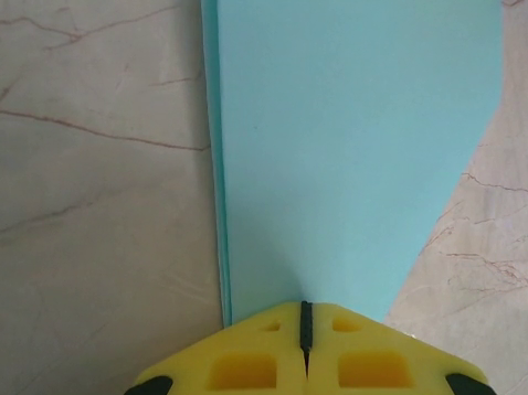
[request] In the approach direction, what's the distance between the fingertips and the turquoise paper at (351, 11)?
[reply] 0.028 meters
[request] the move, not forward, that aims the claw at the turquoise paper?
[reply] right by 0.010 meters and up by 0.061 meters
